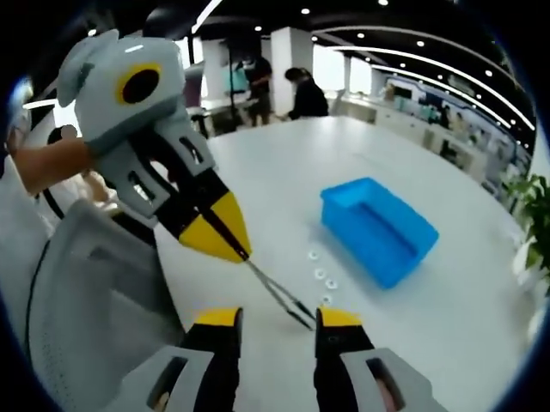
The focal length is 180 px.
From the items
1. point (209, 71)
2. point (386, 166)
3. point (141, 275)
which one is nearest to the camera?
point (141, 275)

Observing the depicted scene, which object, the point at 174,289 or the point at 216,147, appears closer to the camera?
the point at 174,289

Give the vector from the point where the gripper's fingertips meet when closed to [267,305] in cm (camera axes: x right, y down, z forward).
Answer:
(-1.5, 4.0, 7.2)

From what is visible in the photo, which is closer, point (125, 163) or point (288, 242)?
point (125, 163)

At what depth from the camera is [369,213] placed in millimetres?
300

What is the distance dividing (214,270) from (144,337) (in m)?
0.135

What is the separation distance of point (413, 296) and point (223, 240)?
254 millimetres

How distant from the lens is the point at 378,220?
0.941 feet

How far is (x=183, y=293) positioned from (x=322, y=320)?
0.640 ft

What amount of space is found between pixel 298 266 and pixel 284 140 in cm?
50.5

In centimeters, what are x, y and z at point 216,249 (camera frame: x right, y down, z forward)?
(-3.9, 2.0, 11.5)

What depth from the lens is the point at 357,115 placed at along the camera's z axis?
2631mm

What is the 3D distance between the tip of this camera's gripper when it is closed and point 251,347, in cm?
8.9

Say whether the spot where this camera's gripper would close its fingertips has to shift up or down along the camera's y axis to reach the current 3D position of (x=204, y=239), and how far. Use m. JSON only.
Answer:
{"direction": "up", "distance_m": 0.049}

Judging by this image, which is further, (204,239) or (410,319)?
(410,319)

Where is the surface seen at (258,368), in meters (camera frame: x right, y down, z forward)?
(-0.019, 0.155, 0.141)

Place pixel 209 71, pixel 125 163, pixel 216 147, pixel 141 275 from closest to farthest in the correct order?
pixel 125 163, pixel 141 275, pixel 216 147, pixel 209 71

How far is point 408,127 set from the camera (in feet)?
5.409

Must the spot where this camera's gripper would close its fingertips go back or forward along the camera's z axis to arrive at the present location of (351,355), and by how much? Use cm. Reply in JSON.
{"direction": "back", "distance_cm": 7.4}

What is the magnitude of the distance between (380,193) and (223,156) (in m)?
0.437

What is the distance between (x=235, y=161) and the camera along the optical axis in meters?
0.482

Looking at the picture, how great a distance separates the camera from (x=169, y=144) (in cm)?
9.8

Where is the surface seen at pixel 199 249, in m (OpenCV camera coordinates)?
(-0.049, 0.020, 0.109)

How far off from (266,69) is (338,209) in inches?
91.01

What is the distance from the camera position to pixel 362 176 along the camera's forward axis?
0.415 metres

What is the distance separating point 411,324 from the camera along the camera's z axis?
15.6 centimetres

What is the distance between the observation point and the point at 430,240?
198mm
